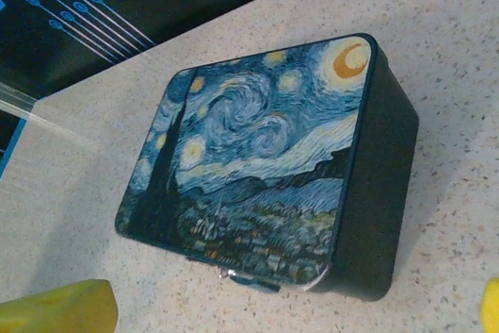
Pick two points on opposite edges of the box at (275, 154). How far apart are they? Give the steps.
Actual size ~ 18.4 cm
Opposite edges: (148, 132), (409, 178)
Size in pixels = sqrt((409 - 148)**2 + (178 - 132)**2) = 265 px
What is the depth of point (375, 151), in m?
0.179
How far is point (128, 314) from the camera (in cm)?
32.1
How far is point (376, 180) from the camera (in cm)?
18.2
